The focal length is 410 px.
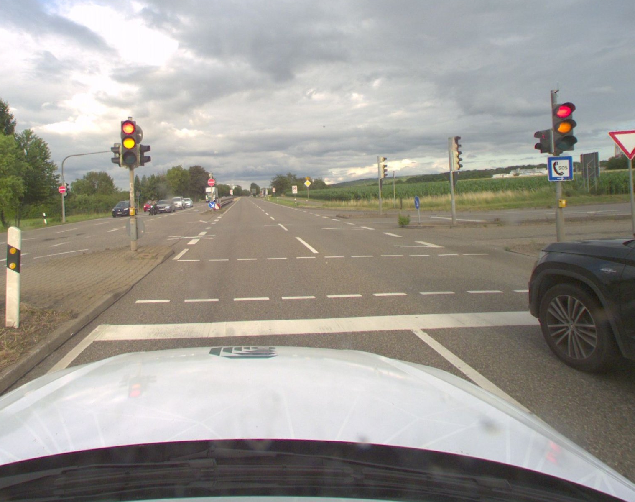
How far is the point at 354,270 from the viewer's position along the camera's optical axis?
8323 mm

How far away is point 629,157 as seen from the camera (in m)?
11.6

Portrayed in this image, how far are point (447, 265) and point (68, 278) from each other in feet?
25.0

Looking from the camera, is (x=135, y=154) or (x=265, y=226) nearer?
(x=135, y=154)

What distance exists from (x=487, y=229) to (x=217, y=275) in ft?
43.2

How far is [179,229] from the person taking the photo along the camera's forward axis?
1846cm

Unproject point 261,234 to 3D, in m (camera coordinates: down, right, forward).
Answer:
(-0.63, -2.25, 15.91)

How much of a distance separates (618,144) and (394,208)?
74.9ft

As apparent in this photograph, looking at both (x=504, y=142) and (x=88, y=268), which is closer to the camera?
(x=88, y=268)

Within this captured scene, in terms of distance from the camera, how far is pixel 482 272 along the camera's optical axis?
27.7 feet

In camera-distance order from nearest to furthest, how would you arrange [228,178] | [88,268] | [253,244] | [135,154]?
[88,268], [135,154], [253,244], [228,178]

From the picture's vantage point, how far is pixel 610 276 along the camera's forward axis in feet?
12.0

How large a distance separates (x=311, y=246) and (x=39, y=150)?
114 feet

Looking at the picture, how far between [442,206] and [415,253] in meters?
25.0

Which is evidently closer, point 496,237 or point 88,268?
point 88,268

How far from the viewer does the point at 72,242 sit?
550 inches

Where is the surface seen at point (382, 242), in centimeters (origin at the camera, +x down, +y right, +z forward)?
(-32, 192, 1348)

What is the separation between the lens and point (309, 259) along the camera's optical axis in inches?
381

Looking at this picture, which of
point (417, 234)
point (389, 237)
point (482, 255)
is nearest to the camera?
point (482, 255)

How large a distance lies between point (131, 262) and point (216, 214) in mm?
22692

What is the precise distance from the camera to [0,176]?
30259 millimetres

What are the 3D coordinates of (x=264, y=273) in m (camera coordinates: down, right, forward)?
(0.44, -1.06, 7.91)

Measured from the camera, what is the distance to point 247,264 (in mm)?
8848
